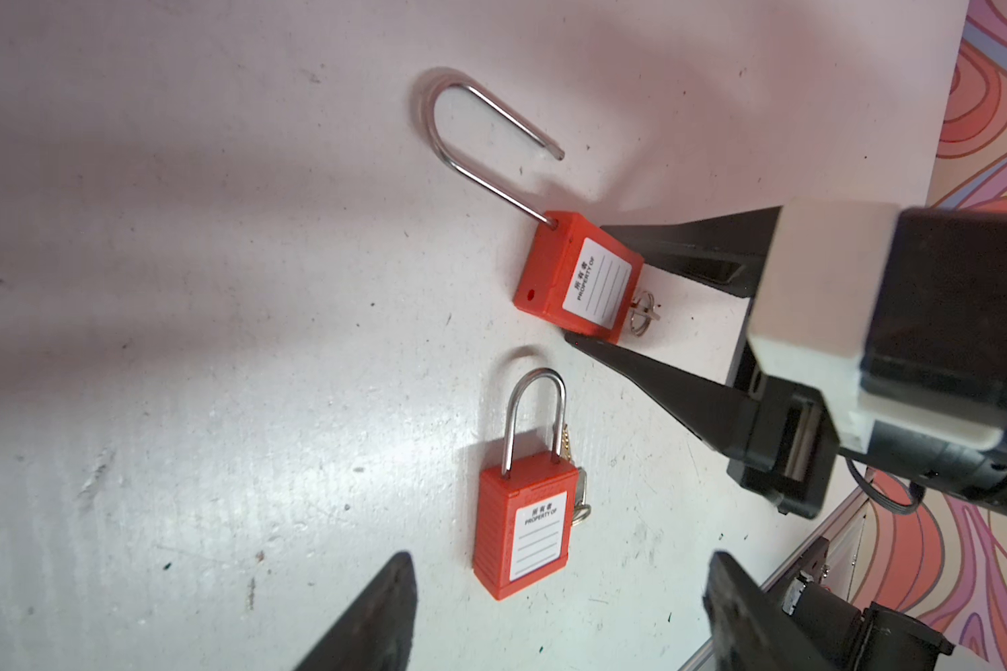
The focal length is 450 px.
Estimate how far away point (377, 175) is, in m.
0.137
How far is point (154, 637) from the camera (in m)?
0.123
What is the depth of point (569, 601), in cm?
24.5
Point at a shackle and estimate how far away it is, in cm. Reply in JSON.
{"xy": [540, 372], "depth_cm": 18.2}
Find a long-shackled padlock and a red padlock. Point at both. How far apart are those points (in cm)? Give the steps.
Long-shackled padlock: at (527, 490), depth ≈ 17.7 cm
Red padlock: at (580, 274), depth ≈ 17.3 cm
Difference across the image ≈ 8.2 cm
Depth difference = 17.7 - 17.3 = 0.4 cm
Total distance = √(difference across the image² + depth difference²) = √(8.2² + 0.4²) = 8.2 cm
